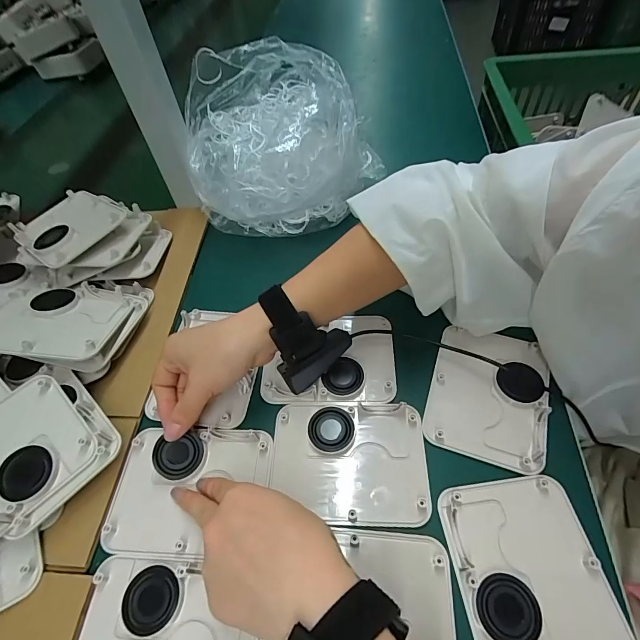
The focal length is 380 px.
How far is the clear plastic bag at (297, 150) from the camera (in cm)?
49.4
